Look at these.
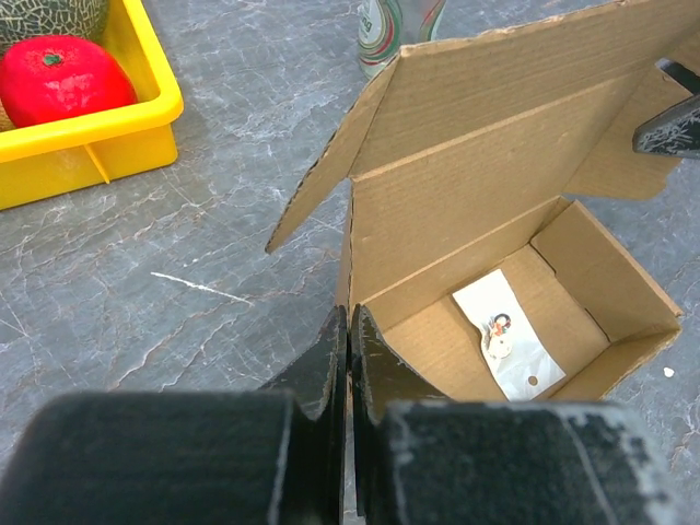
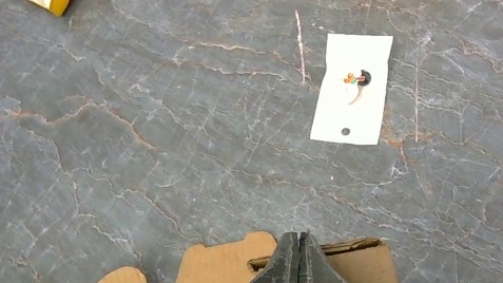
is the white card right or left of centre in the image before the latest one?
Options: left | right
right
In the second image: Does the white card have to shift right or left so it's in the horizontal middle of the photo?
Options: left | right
left
